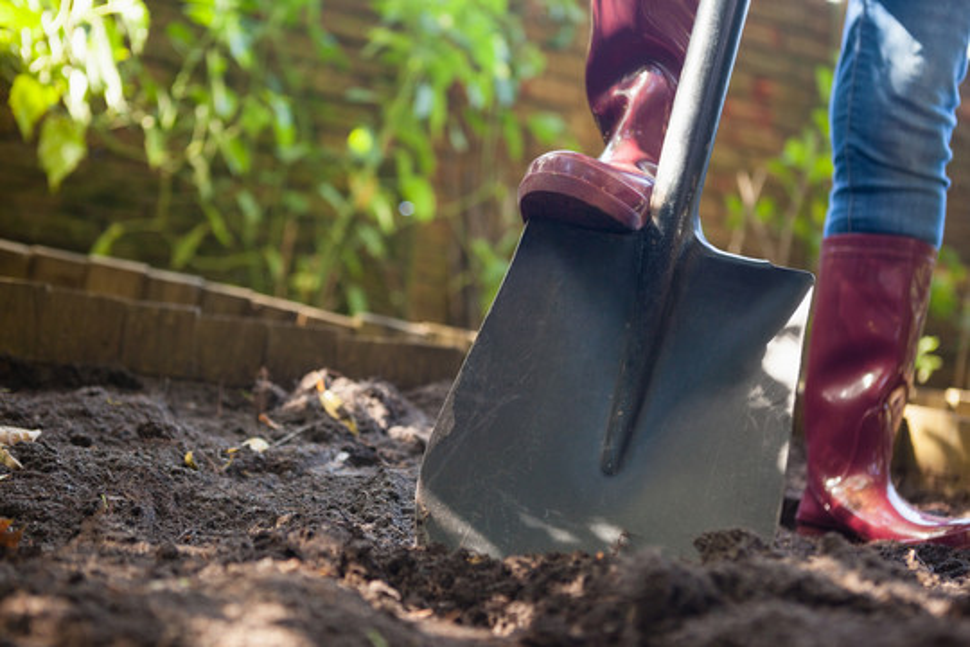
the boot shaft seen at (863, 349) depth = 1.30 m
